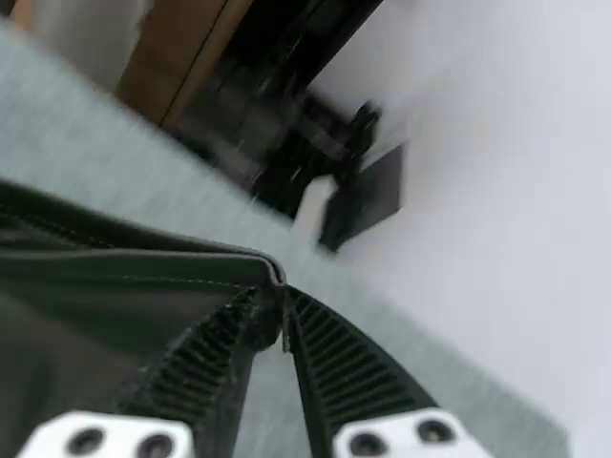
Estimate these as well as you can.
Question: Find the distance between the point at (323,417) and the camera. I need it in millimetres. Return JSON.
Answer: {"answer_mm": 83}

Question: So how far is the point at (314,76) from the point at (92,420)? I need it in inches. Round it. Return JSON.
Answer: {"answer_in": 49}

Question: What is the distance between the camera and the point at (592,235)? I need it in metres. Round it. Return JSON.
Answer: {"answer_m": 0.55}

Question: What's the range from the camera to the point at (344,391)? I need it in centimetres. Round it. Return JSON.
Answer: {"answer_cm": 9}

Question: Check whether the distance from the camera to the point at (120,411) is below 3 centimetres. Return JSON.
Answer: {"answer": false}

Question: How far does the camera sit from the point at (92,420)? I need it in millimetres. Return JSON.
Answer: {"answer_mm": 74}

